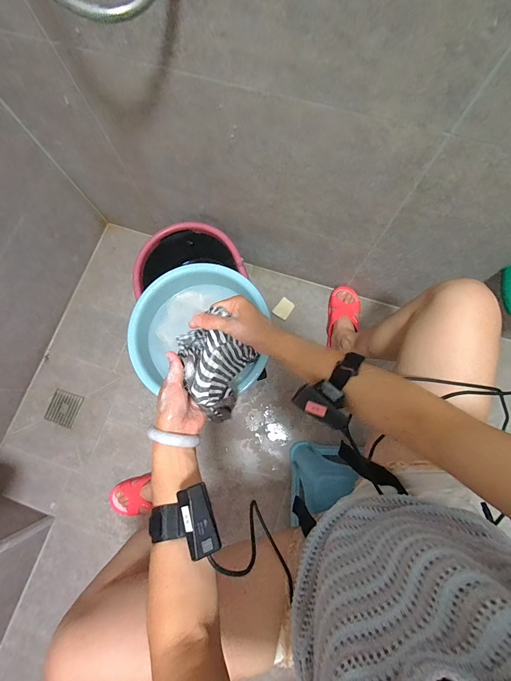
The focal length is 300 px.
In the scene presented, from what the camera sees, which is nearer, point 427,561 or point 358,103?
point 427,561

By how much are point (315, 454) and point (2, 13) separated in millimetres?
990

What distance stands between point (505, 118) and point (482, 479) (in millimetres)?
407

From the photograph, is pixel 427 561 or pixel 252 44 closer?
pixel 427 561

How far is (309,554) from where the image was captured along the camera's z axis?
1.467ft

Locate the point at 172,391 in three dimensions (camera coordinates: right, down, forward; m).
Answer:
(-0.112, 0.068, 0.411)

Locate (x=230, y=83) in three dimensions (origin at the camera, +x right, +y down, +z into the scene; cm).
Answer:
(-3.5, -36.5, 42.3)

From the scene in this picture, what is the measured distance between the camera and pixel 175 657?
0.937 feet

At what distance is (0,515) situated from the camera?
79.0 centimetres

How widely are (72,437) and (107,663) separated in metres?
0.650

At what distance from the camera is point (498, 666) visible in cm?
19.3

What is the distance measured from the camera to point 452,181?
0.457 m

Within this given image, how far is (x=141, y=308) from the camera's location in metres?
0.615

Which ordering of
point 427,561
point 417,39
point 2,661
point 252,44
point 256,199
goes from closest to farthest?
point 427,561
point 417,39
point 252,44
point 256,199
point 2,661

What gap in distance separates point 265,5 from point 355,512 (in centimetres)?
63.9

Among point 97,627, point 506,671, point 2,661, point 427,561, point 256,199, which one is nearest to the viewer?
point 506,671

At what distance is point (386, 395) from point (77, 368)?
3.017ft

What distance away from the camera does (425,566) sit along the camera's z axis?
0.268m

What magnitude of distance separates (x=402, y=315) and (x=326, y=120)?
0.348 m

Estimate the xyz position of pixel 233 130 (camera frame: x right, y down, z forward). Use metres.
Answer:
(-0.036, -0.351, 0.500)

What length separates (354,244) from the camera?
70.3 centimetres

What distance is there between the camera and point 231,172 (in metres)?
0.598

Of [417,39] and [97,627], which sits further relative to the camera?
[97,627]
